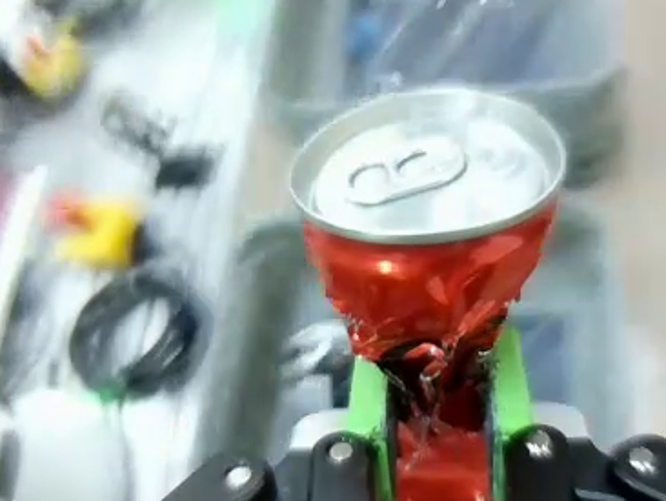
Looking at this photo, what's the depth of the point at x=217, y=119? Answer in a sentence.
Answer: From the viewpoint of this photo, the point at x=217, y=119 is 77.8 centimeters away.
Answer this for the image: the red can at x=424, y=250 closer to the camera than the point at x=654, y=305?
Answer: Yes.
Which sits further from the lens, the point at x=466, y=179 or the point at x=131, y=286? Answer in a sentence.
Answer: Depth comparison of the point at x=131, y=286 and the point at x=466, y=179: the farther is the point at x=131, y=286.
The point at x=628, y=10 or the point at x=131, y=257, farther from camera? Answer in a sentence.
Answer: Of the point at x=628, y=10 and the point at x=131, y=257, the one sitting further away is the point at x=131, y=257.
